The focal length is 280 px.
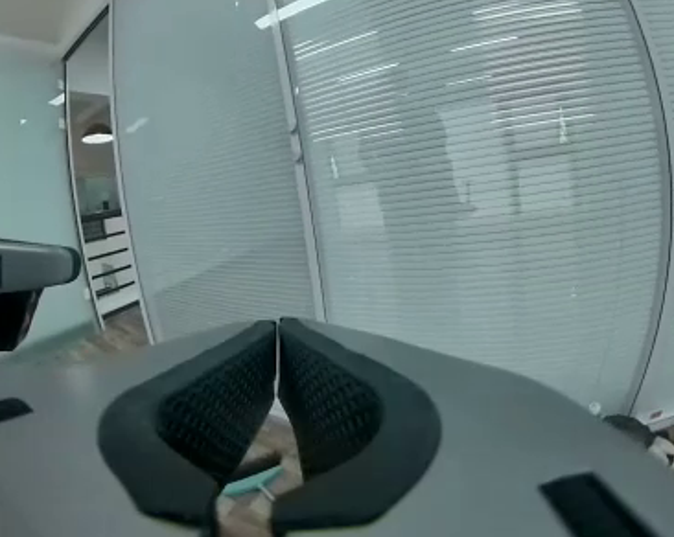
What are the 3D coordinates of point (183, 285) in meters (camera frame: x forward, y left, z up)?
(1.311, 0.768, -0.123)

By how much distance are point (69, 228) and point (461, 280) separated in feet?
8.836

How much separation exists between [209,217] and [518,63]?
1.249 m

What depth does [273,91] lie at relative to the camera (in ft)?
2.686

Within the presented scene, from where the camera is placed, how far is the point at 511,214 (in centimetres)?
76.5

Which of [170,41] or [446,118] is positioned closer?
[446,118]

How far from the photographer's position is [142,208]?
1.251 metres

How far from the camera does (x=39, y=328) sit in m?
1.531

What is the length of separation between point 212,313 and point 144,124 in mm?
1037

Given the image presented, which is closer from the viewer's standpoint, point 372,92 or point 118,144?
point 372,92

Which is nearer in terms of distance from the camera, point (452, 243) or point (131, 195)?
point (452, 243)

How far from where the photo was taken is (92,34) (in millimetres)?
1079

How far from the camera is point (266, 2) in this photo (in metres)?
0.690

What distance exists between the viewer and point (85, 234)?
71.10 inches

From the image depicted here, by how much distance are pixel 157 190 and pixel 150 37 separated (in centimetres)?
83.4

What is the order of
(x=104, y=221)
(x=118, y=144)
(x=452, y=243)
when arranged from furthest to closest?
(x=104, y=221) > (x=118, y=144) > (x=452, y=243)

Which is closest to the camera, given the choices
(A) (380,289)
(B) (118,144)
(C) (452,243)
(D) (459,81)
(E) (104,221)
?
(D) (459,81)

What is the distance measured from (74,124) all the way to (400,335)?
275.2 centimetres

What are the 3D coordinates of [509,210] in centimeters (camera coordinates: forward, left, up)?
(76.1, -50.3, 14.0)

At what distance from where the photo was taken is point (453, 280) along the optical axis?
88.9 centimetres

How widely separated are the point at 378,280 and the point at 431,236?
229mm

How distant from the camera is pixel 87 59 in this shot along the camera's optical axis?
120.6cm

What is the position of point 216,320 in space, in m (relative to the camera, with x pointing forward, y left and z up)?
(1.298, 0.566, -0.275)
